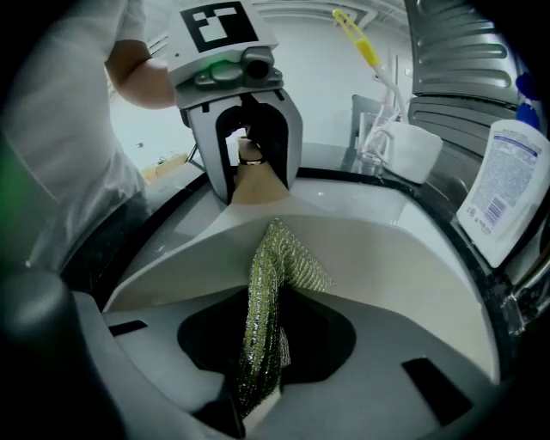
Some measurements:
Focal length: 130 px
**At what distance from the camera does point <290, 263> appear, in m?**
0.110 m, roughly.

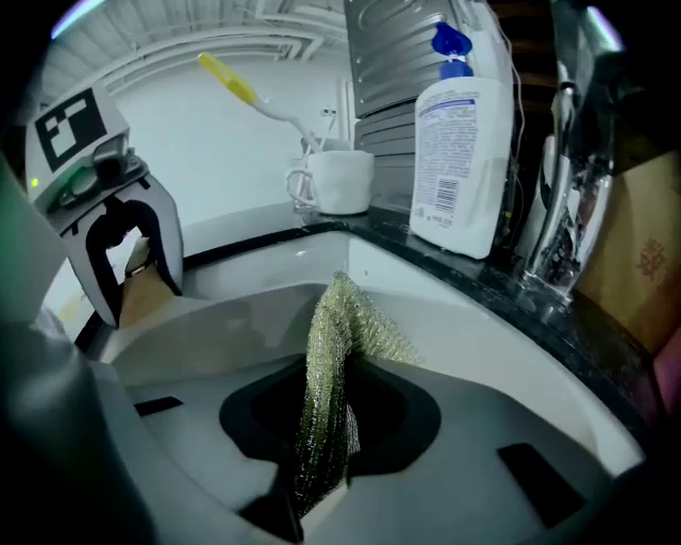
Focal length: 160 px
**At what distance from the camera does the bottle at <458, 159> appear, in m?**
0.088 m, roughly.

